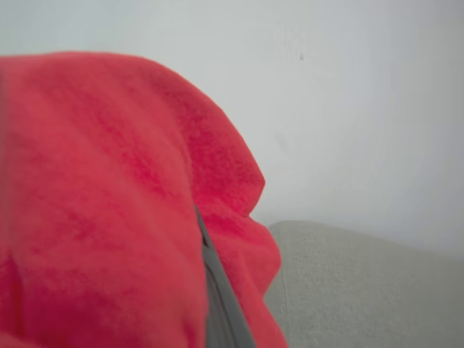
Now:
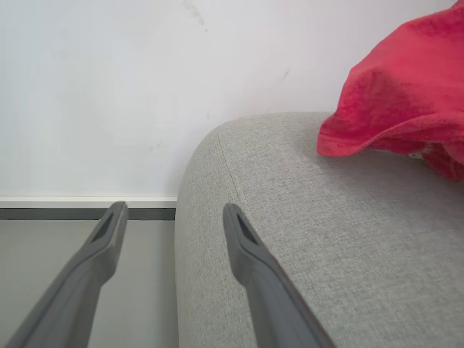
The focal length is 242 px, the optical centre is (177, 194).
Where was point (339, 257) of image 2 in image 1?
[327, 327]
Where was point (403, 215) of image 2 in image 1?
[374, 318]
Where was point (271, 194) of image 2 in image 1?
[302, 283]
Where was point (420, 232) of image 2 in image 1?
[378, 330]
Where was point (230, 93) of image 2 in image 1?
[297, 196]
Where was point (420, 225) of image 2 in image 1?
[381, 326]
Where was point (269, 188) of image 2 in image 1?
[302, 279]
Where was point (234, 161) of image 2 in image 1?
[286, 255]
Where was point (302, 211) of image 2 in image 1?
[316, 298]
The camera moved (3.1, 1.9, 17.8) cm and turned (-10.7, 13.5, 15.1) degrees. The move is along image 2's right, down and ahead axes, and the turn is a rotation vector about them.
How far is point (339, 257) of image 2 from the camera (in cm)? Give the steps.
Match in image 1: (327, 327)
Lens distortion: too large to triangulate
Depth ≈ 13.9 cm
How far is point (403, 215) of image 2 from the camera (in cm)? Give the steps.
Match in image 1: (374, 318)
Lens distortion: too large to triangulate
Depth ≈ 14.9 cm
